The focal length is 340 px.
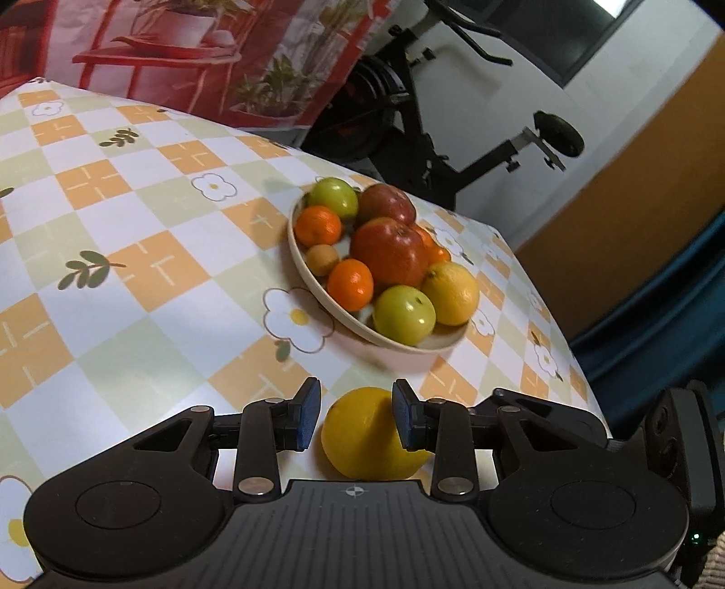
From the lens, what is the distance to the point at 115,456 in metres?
0.061

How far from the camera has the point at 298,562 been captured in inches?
1.65

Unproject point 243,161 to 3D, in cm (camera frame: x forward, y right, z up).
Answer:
(32.3, -11.8, 15.3)

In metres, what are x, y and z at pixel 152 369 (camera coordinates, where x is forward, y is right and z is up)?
(0.161, -0.111, -0.035)

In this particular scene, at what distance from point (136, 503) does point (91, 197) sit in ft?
0.808

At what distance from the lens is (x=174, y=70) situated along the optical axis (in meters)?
0.554

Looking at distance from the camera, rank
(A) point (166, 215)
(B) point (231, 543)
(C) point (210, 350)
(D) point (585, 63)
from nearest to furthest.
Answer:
(B) point (231, 543) → (C) point (210, 350) → (A) point (166, 215) → (D) point (585, 63)

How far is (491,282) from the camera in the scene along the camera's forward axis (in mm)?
466

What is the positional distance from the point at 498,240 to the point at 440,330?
1.367 ft

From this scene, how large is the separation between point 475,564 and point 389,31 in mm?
1452

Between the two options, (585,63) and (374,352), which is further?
(585,63)

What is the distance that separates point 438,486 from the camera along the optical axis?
62 mm

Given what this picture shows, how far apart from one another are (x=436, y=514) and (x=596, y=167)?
60.11 inches

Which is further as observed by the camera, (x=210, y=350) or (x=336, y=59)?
(x=336, y=59)

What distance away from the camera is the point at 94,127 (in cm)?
22.9

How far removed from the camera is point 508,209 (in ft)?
4.395

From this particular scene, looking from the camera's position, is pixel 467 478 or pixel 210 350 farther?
pixel 210 350

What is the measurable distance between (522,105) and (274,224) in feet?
4.452

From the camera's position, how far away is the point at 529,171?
48.05 inches

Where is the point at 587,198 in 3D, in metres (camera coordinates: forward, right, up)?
(0.705, 0.610, 0.284)

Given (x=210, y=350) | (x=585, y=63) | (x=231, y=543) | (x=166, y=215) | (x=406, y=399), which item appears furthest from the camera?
(x=585, y=63)

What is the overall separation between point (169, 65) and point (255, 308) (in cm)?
71.7

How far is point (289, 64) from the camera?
825mm
